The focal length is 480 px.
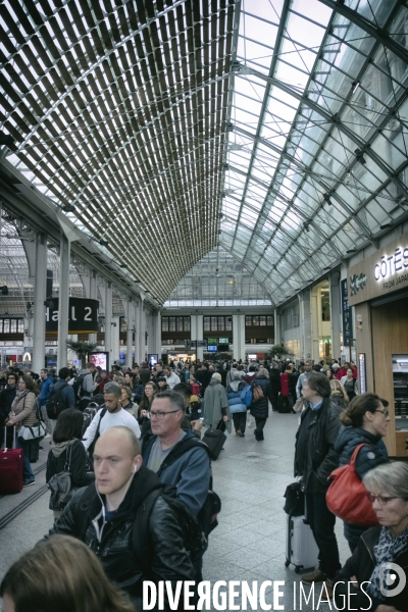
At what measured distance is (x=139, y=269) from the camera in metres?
32.0

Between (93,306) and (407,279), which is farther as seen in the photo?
(93,306)

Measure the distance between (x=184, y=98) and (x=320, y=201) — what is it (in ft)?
35.3

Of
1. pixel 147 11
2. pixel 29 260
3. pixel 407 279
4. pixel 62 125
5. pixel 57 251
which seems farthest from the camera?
pixel 57 251

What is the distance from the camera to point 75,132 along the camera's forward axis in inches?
597

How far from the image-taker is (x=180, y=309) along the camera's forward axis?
57062 mm

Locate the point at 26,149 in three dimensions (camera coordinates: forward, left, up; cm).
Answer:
(1359, 501, 441)

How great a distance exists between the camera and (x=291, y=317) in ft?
162

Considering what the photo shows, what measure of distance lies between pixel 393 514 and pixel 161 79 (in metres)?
16.0

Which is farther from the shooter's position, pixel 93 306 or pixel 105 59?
pixel 93 306

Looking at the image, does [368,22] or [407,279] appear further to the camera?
[368,22]

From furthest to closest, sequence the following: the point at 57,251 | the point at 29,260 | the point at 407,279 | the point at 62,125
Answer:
the point at 57,251
the point at 29,260
the point at 62,125
the point at 407,279

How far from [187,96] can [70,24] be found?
22.5ft

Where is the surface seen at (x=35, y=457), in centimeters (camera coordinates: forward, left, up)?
(990, 346, -311)

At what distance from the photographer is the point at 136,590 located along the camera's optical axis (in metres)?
1.95

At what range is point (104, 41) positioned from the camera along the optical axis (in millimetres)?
12453

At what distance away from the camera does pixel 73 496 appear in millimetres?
2291

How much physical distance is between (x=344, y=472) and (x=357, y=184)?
19.0 meters

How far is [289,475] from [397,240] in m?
5.24

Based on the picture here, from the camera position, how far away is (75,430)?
14.4ft

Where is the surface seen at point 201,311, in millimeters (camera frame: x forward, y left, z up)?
(57938, 306, -673)

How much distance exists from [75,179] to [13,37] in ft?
22.9

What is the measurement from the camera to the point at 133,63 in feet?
46.2
